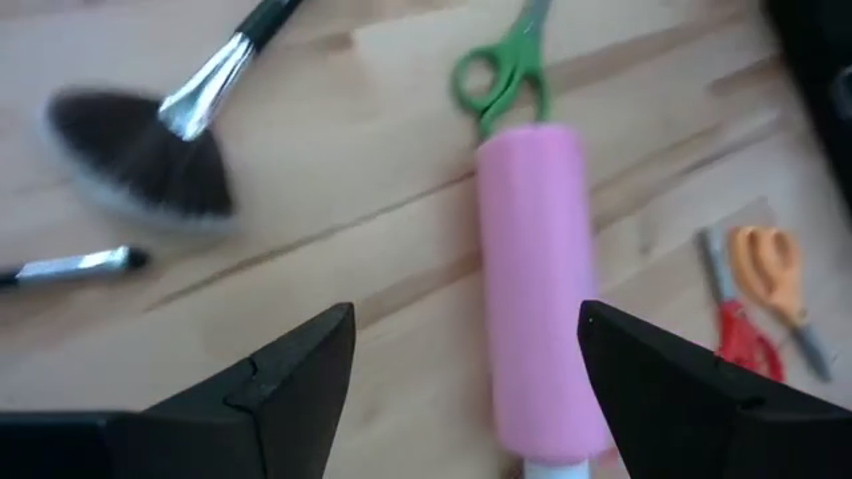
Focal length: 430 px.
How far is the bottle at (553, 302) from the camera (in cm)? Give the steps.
True size ≈ 4.5 cm
Endpoints: (486, 308), (591, 299)
Size in the image = √((591 − 486)² + (308 − 299)²) = 105 px
Depth = focal length × true size / size in the image = 430 × 4.5 / 105 = 18.4 cm
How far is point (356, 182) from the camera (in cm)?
19.7
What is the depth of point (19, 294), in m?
0.150
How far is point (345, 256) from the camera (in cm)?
19.2
